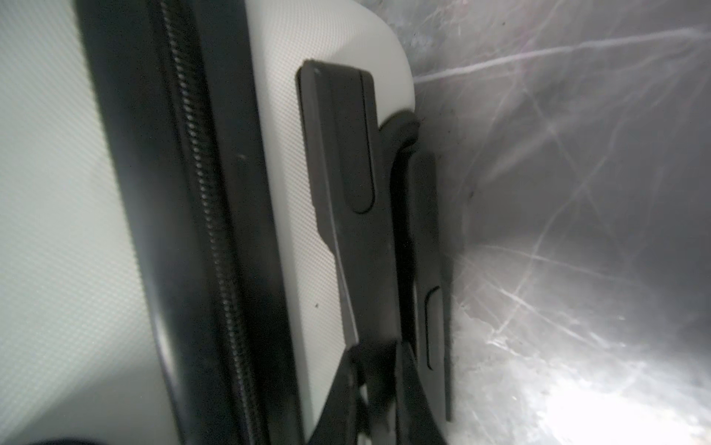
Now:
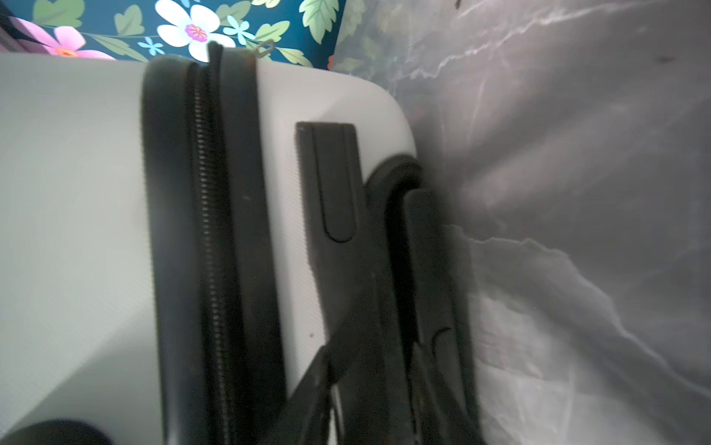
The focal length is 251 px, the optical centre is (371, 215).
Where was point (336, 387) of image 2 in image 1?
moved
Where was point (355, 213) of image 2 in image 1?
moved
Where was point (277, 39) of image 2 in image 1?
hidden
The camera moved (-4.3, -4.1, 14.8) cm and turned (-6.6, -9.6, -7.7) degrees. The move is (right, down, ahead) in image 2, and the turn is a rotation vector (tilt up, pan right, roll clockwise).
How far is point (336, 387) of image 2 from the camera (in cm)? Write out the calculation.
Match in image 1: it moved, so can't triangulate
Depth ≈ 8.2 cm
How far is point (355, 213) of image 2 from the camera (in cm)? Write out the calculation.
Match in image 1: it moved, so can't triangulate
Depth ≈ 9.3 cm
